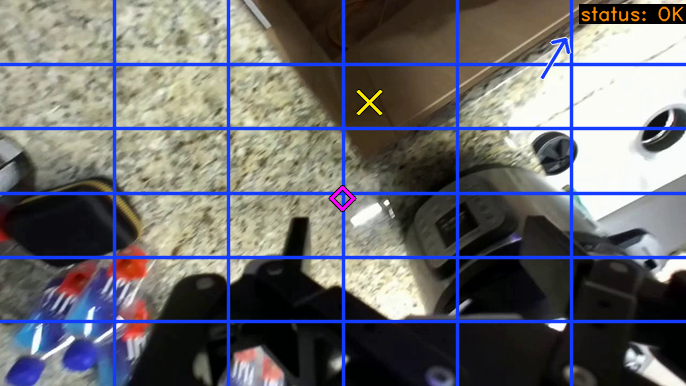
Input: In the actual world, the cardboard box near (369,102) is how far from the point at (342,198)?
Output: 28.7 cm
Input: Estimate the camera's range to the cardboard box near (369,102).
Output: 76.6 cm
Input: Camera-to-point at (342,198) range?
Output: 55.3 cm
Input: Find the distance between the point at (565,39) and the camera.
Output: 46.4 cm
